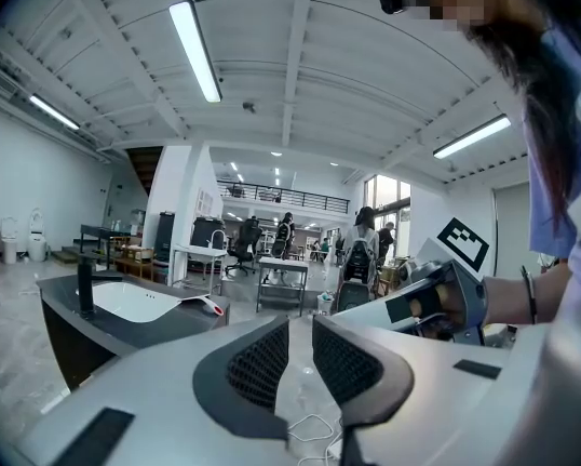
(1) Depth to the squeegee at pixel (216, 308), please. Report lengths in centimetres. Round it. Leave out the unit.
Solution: 58
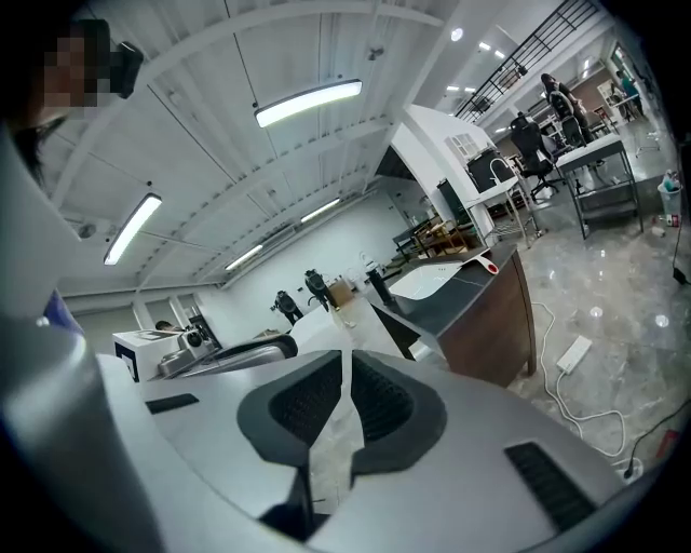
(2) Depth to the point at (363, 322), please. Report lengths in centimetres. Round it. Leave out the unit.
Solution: 270
